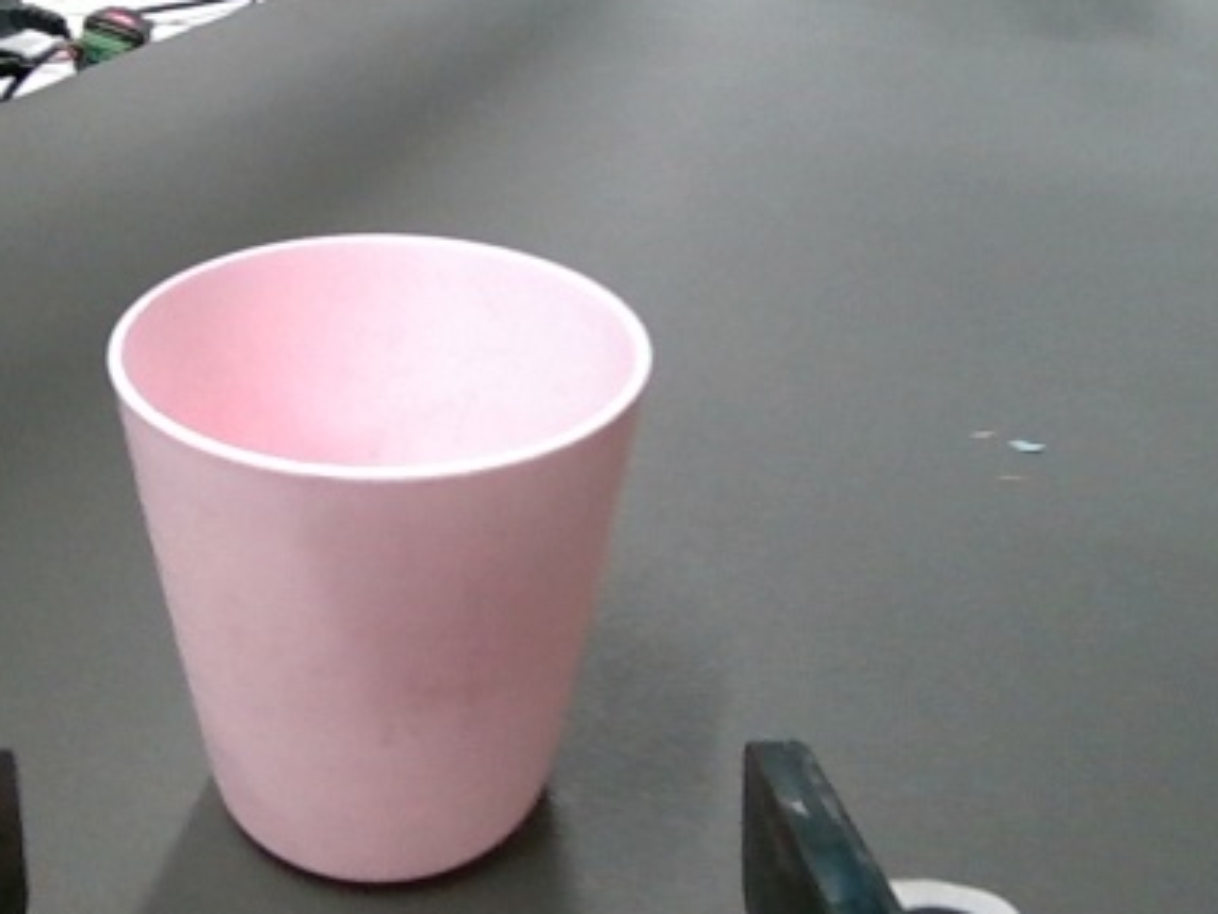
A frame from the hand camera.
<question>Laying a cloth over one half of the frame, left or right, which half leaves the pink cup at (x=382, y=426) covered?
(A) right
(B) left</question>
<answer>(B)</answer>
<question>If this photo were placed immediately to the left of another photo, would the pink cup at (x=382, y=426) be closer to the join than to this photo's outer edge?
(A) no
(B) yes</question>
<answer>(A)</answer>
